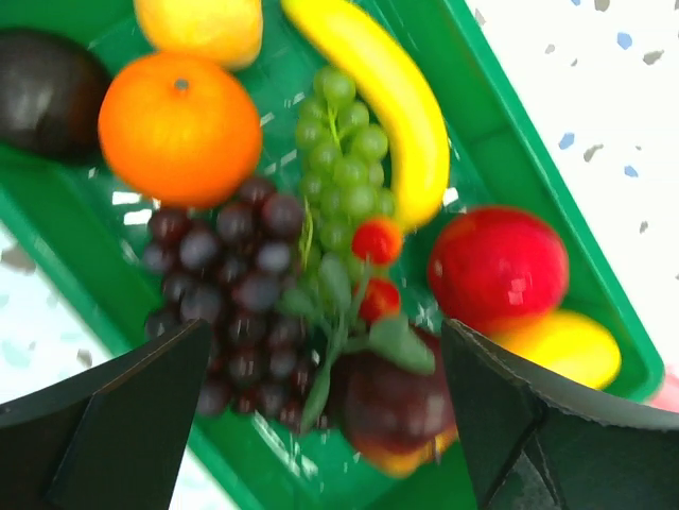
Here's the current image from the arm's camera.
**Suppose the banana and the near-black fruit at x=47, y=91 switched positions. On which side of the near-black fruit at x=47, y=91 would the banana then be, left or right?**
Left.

**If I nudge the near-black fruit at x=47, y=91 horizontally to increase its separation from the gripper, does it move right or left?**
Left.

**On a slide of this picture viewed from its printed side, which way from the red apple is the red-berried green sprig, right or left?**
Left.

**Should a planner that only sees the left half of the picture be able to grasp the red apple?**
No.

**Suppose two copies of the green tray at x=530, y=180 slid sideways at the same speed in opposite directions. Which way, right or left, is the one that exits the photo first going?**
Right.

